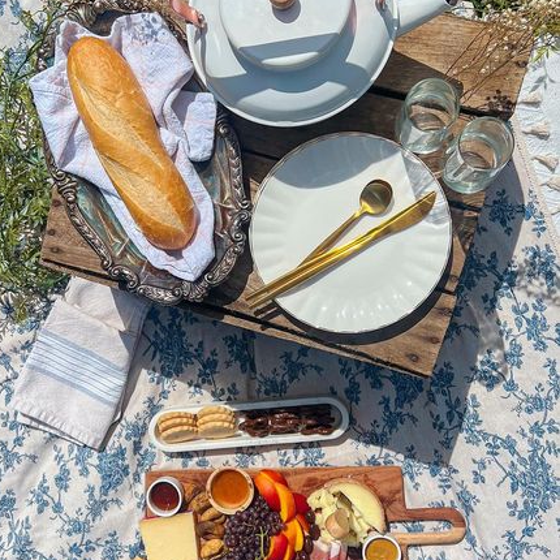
Would the white dinner plate at (x=326, y=206) make it through a 10 centimetres-wide passage?
No
Depth estimate for the silver serving tray at (x=106, y=219), please. Answer in centimetres. Roughly is fine. Say it as you would aloud.
One hundred forty-five centimetres
The wooden crate or the white teapot: which one is farther away from the camera?
The wooden crate
